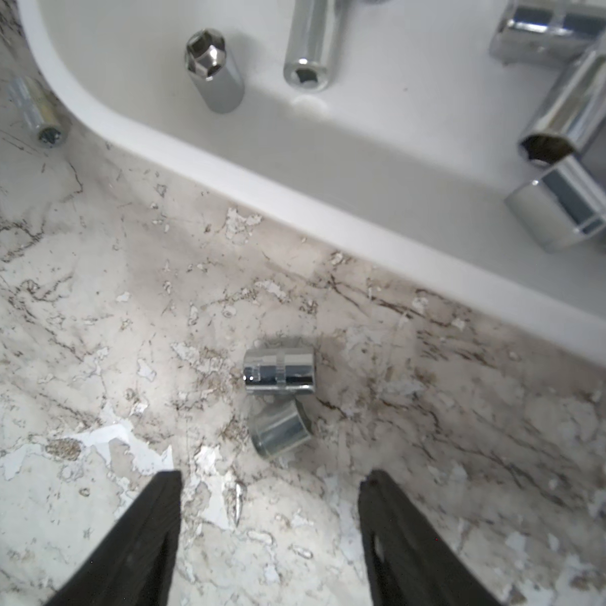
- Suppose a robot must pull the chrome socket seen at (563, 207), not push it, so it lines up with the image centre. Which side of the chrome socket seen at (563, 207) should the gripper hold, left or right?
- Left.
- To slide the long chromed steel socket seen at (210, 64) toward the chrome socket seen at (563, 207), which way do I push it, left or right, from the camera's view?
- Right.
